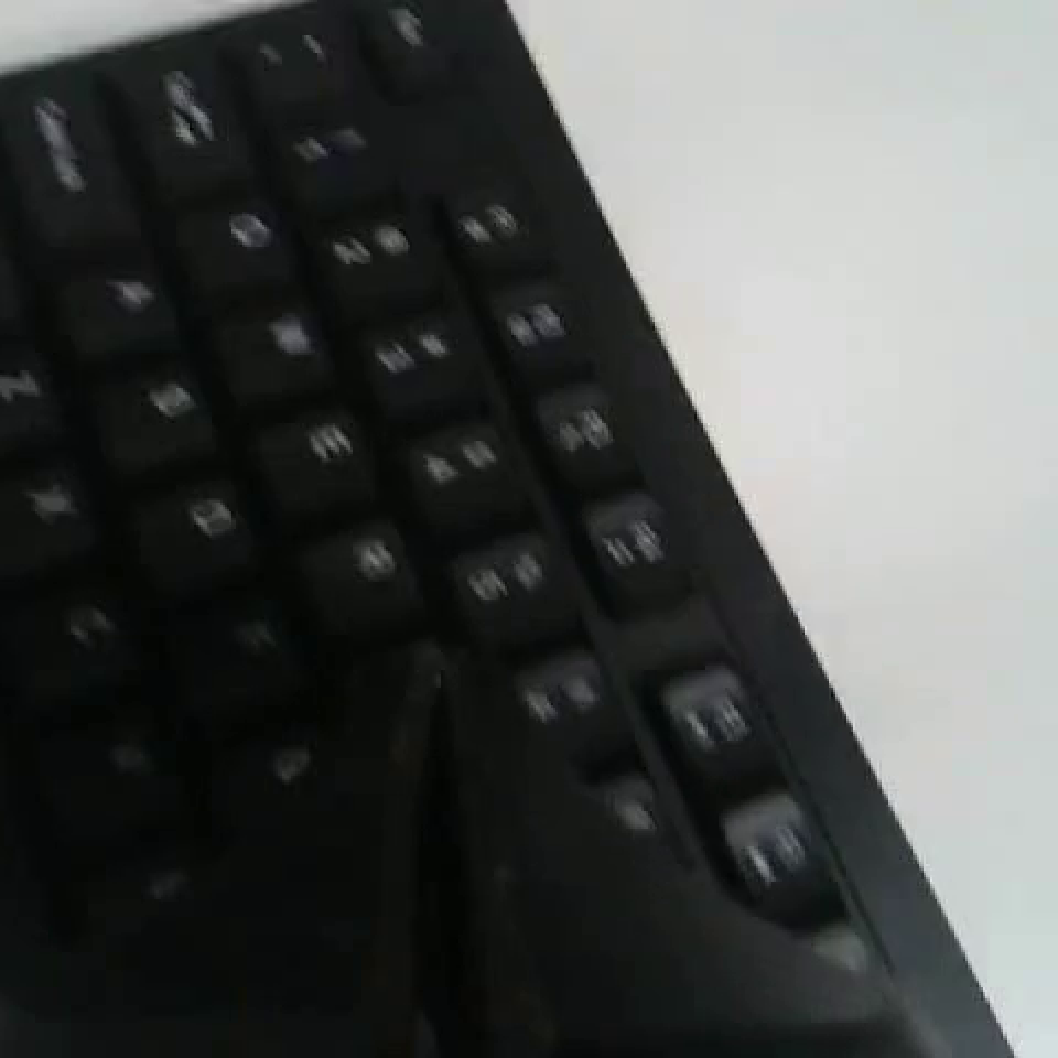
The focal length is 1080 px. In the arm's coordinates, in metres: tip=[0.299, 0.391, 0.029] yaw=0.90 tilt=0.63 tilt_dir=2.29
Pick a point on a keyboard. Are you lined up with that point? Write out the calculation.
Keyboard: pixel (186, 373)
Going straight down, the gripper lands at: (408, 787)
Offset right in the picture: about -0.032 m
Offset up in the picture: about 0.056 m
Picture right, in the arm's axes = (cos(yaw), sin(yaw)) = (cos(0.90), sin(0.90)) = (0.622, 0.783)
Picture up, in the arm's axes = (-sin(yaw), cos(yaw)) = (-0.783, 0.622)
Move = offset right * picture right + offset up * picture up = -0.032 * (0.622, 0.783) + 0.056 * (-0.783, 0.622) = (-0.064, 0.010) m
Target = tip + move = (0.299, 0.391) + (-0.064, 0.010) = (0.235, 0.401) m
Distance to move = sqrt((-0.064)^2 + 0.010^2) = 0.065 m
Lined up (within 0.02 m)? 0.065 >= 0.02, so no
